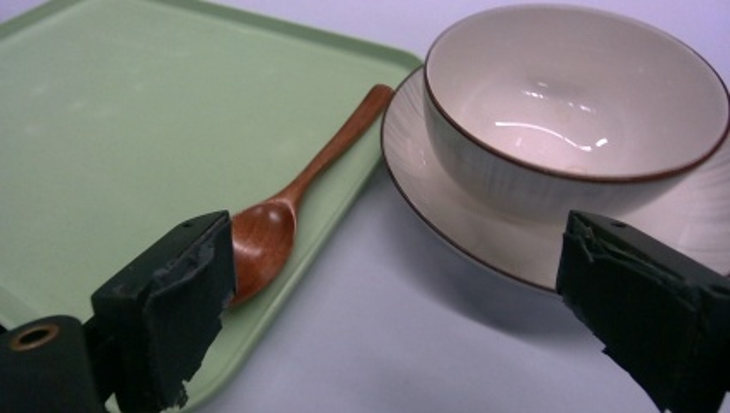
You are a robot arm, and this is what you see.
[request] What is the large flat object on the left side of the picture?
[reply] It is a light green tray.
[request] Report the point-to-point distance between the bowl at (572, 104) and the spoon at (284, 214). Roughly is fine.
[reply] Straight line: 6 inches.
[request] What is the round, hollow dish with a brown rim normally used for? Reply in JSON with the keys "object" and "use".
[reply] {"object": "bowl", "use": "holding and serving food such as soup, rice or cereal"}
[request] Say the depth of pixel (648, 40). Roughly is fine.
[reply] I'd say 7 inches.
[request] Find the depth of the spoon at (284, 214). Roughly is fine.
[reply] Approximately 7 inches.
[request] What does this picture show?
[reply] A robot gripper's two black fingers reach over a white surface holding a green tray with a wooden spoon on it, next to a pale bowl on a matching plate.
[request] Which lies at the greater depth: pixel (610, 209) or the bowl at (572, 104)?
[reply] The bowl at (572, 104) is farther.
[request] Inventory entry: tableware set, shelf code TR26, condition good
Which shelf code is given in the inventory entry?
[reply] The shelf code is TR26.
